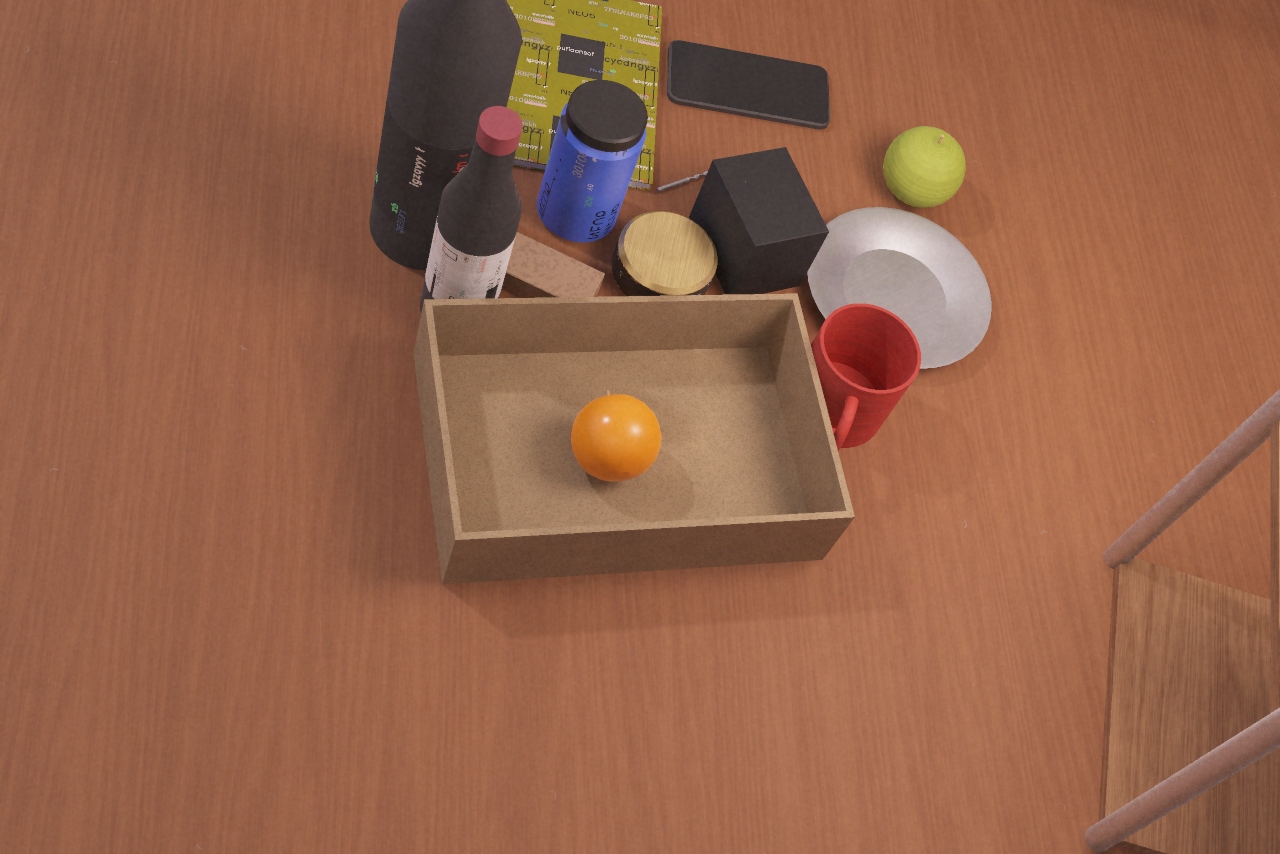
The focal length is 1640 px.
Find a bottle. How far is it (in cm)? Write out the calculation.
Position in the image: (477, 216)
Opposite edges: (440, 205), (519, 221)
Span in pixels = sqrt((519 - 440)^2 + (221 - 205)^2) = 81 px
Physical span: about 5.8 cm
Distance from the camera = focal length * physical span / span in pixels = 1640 * 5.8 / 81 = 117.4 cm
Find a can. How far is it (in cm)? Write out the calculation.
Position in the image: (663, 256)
Opposite edges: (613, 253), (716, 253)
Span in pixels = 716 - 613 = 103 px
Physical span: about 8.7 cm
Distance from the camera = focal length * physical span / span in pixels = 1640 * 8.7 / 103 = 138.5 cm
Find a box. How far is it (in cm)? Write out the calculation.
Position in the image: (759, 222)
Opposite edges: (714, 242), (810, 197)
Span in pixels = sqrt((810 - 714)^2 + (242 - 197)^2) = 106 px
Physical span: about 8.9 cm
Distance from the camera = focal length * physical span / span in pixels = 1640 * 8.9 / 106 = 137.7 cm
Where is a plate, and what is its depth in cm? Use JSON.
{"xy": [905, 279], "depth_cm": 143.8}
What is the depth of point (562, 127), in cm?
128.9
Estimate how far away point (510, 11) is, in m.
1.149
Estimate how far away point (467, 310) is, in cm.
124.1
